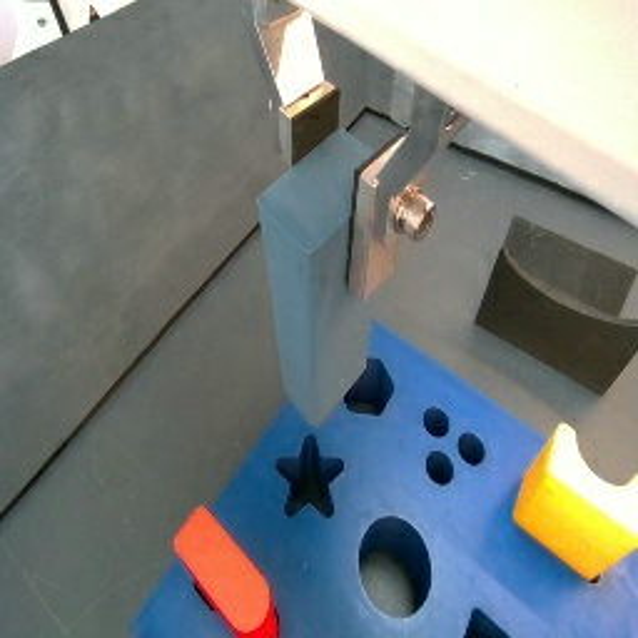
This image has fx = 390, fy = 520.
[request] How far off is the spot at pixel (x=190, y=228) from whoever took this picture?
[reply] 40.3 cm
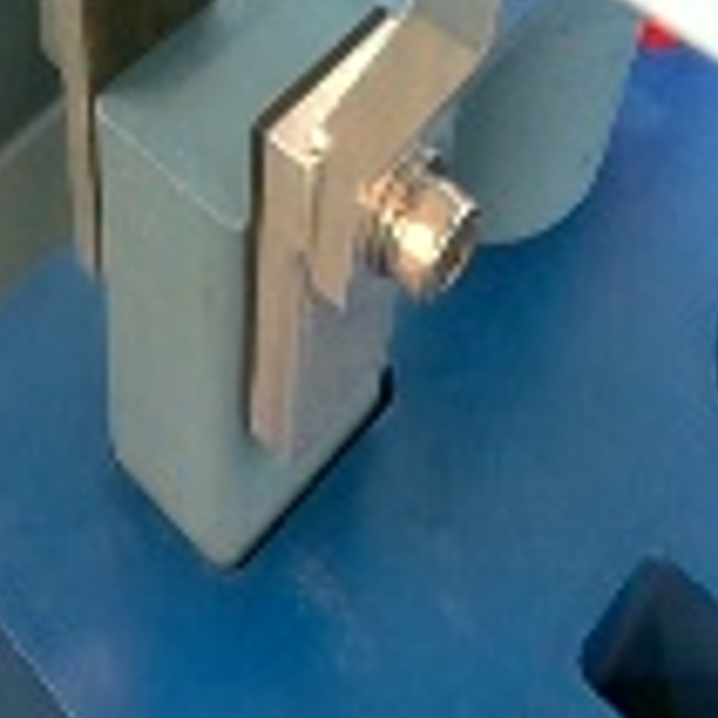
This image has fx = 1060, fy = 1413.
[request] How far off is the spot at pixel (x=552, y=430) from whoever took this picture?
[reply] 17.8 cm
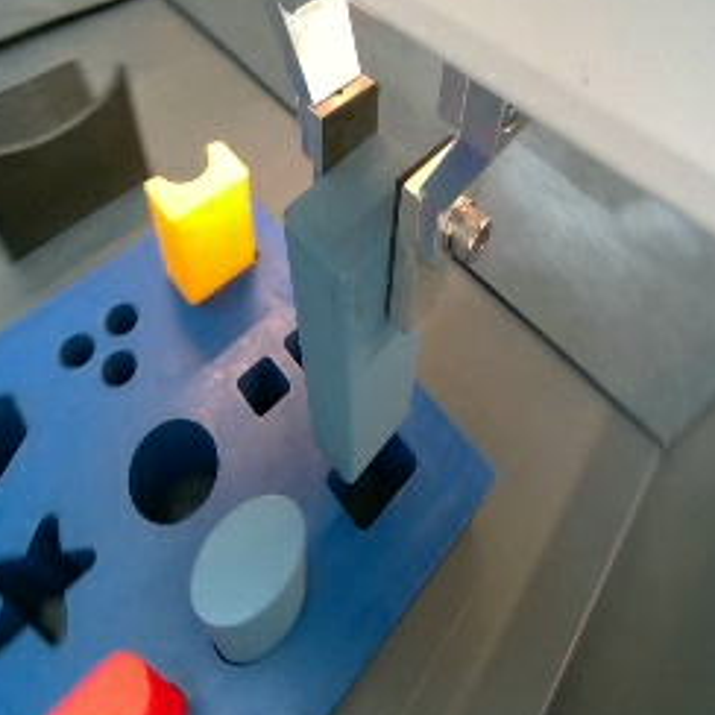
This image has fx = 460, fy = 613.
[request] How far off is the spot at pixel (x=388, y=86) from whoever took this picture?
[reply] 40.5 cm
